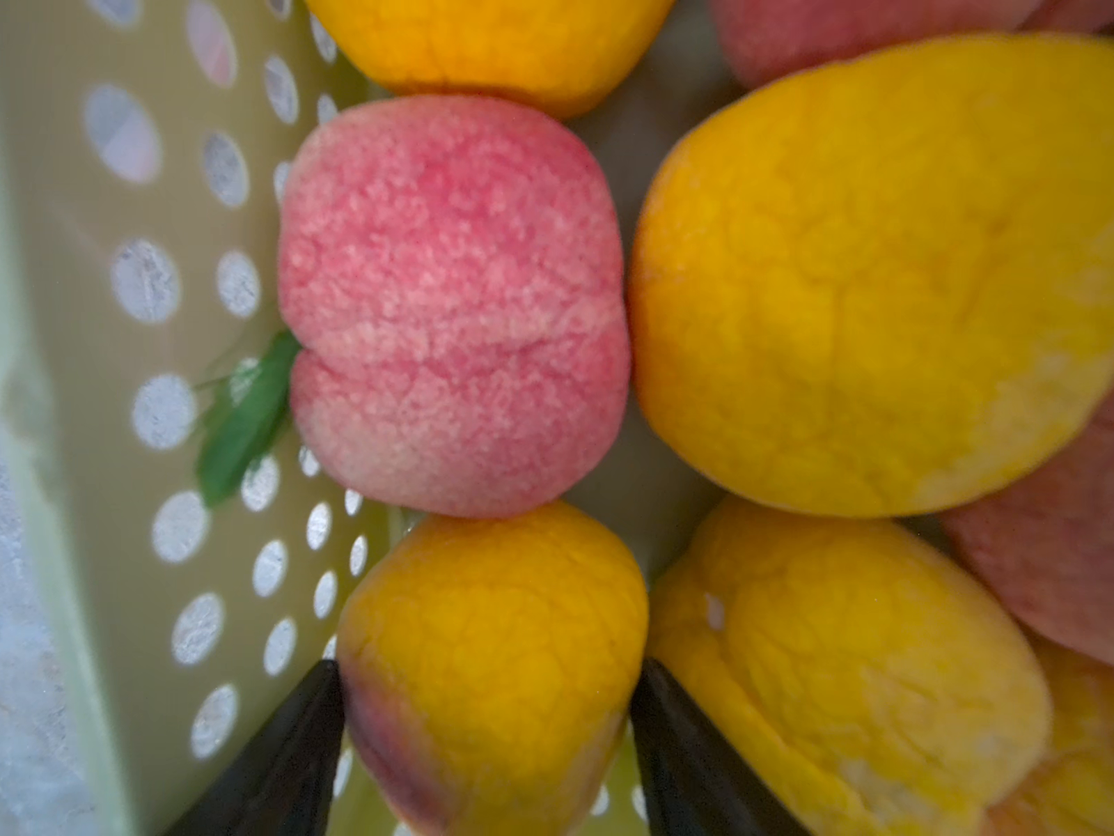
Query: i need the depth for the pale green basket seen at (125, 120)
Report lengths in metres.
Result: Close to 0.056 metres.
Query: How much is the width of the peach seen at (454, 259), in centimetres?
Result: Close to 5.2 centimetres.
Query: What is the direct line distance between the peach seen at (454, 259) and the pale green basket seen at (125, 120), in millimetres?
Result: I'd say 41 millimetres.
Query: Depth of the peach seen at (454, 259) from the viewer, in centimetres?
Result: Maybe 6.4 centimetres.
